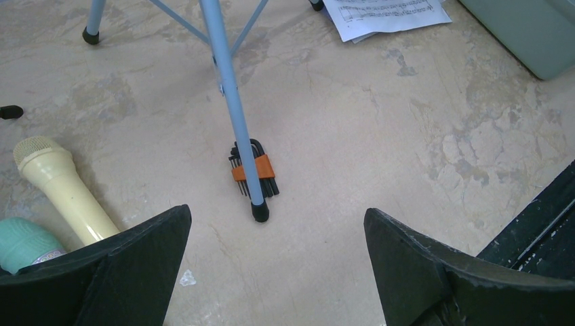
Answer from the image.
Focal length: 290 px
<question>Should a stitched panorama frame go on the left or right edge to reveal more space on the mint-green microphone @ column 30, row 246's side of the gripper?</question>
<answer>Left</answer>
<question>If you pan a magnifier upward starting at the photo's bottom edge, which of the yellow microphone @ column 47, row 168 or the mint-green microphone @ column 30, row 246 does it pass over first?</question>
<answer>The mint-green microphone</answer>
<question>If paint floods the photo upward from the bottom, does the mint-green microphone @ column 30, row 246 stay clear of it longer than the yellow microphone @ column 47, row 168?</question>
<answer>No</answer>
